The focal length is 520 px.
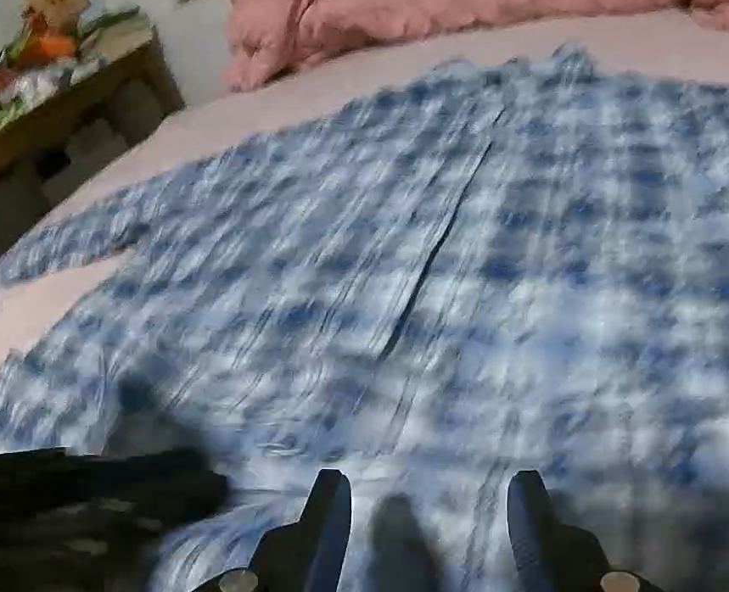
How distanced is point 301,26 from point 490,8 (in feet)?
1.220

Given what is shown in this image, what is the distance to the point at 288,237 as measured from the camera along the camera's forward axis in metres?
0.391

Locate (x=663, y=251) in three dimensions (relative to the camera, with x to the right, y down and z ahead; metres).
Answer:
(0.158, -0.027, 0.247)

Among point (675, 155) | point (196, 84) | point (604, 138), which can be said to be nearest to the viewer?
point (675, 155)

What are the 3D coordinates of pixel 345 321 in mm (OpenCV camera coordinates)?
(-10, 13, 273)

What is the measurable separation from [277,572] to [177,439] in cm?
16.6

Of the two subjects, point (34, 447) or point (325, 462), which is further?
point (34, 447)

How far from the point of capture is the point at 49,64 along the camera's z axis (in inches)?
50.42

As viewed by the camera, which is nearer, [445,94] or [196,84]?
[445,94]

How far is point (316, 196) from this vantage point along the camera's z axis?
1.429 ft

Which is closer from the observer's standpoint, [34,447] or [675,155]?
[34,447]

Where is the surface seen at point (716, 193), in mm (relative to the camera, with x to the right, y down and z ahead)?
(225, -73, 279)

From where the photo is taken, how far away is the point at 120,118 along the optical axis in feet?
5.352

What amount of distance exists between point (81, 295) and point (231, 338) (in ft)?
0.846

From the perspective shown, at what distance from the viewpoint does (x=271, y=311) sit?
30.7 cm

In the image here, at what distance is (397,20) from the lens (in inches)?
35.90

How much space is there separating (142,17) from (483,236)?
1.677 meters

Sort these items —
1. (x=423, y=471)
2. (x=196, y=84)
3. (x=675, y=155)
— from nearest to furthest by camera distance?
1. (x=423, y=471)
2. (x=675, y=155)
3. (x=196, y=84)

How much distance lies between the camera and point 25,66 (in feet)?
4.103

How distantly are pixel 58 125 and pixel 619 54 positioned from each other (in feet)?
4.593

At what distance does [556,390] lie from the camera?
191mm

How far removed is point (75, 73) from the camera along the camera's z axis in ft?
4.337

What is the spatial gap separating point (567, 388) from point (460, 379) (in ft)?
0.150
